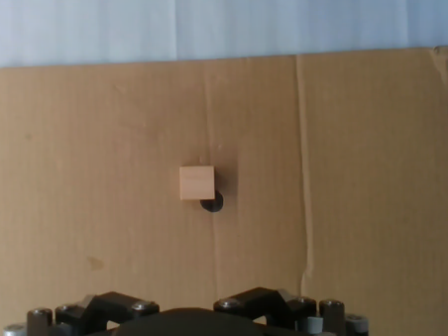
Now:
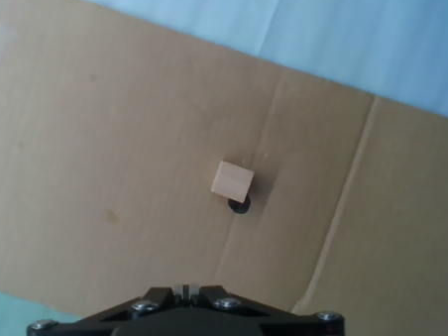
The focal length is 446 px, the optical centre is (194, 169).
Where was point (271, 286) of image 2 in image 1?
[273, 268]
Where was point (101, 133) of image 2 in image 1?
[56, 186]
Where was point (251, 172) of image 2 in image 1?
[211, 167]
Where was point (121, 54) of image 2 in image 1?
[46, 104]
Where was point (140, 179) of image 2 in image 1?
[110, 216]
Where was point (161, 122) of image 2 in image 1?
[109, 154]
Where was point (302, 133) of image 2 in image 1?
[245, 113]
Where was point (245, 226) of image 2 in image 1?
[226, 221]
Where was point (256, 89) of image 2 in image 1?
[186, 90]
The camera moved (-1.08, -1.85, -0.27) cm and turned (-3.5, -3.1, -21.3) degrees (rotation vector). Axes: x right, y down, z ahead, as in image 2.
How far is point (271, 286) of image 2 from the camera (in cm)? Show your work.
Same point in image 1: (273, 268)
Lens distortion: small
Corrected for the turn = (273, 268) rotated by (3.5, 3.1, 21.3) degrees = (260, 267)
Shift in y = 267 - 286 = -19 px
Pixels from centre = 267 - 169 = 98 px
Depth = (focal length × move down - pixels from centre × move ahead) / shift = (446 × (-1.85) - 98 × (-0.27)) / (-19) = (-825.1 - (-26.46)) / (-19) = -798.64 / (-19) = 42.0 cm
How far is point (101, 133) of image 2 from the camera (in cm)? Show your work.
Same point in image 1: (56, 186)
Lens distortion: small
Corrected for the turn = (56, 186) rotated by (3.5, 3.1, 21.3) degrees = (89, 113)
Shift in y = 113 - 133 = -20 px
Pixels from centre = 113 - 169 = -56 px
Depth = (focal length × move down - pixels from centre × move ahead) / shift = (446 × (-1.85) - (-56) × (-0.27)) / (-20) = (-825.1 - 15.12) / (-20) = -840.22 / (-20) = 42.0 cm
